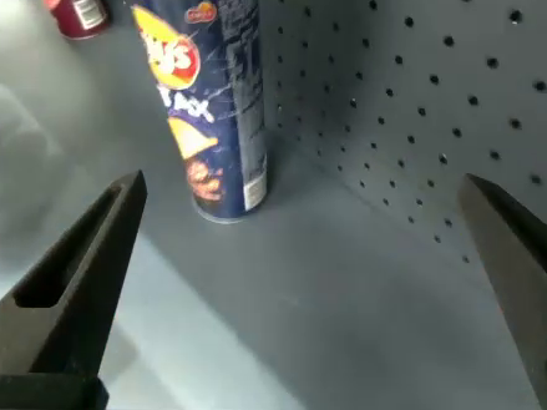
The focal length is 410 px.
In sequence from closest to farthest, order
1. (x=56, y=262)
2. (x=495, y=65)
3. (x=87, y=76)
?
(x=56, y=262)
(x=495, y=65)
(x=87, y=76)

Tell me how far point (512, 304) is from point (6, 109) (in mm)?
480

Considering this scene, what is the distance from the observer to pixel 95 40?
47.4cm

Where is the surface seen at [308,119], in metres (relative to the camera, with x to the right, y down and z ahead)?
(0.029, -0.072, 0.341)

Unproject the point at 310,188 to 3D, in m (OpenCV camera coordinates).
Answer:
(0.033, -0.014, 0.362)

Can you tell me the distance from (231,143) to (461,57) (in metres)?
0.14

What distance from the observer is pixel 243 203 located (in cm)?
32.8

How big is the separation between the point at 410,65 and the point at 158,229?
0.756ft

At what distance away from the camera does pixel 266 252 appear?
0.33 meters

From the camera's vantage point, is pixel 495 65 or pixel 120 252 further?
pixel 495 65

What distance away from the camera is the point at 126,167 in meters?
0.38

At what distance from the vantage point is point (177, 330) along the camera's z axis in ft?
0.99

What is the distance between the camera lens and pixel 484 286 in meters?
0.31

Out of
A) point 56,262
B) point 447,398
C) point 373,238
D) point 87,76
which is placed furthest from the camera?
point 87,76

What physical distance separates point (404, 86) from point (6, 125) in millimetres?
382

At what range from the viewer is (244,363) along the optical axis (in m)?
0.29

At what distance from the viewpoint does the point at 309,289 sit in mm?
316

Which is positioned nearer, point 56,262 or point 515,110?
point 56,262

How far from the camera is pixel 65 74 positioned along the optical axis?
446 millimetres

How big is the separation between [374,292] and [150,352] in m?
0.17

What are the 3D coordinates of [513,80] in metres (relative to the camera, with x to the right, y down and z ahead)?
(0.119, -0.062, 0.198)

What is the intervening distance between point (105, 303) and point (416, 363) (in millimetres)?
254
